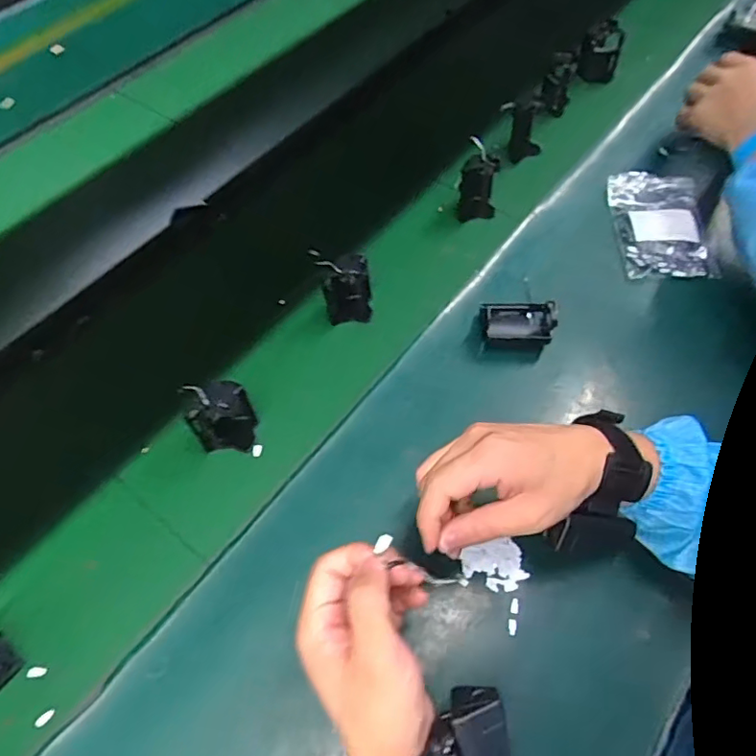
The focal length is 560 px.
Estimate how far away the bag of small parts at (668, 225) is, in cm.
62.4
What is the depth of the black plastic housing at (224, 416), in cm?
50.7
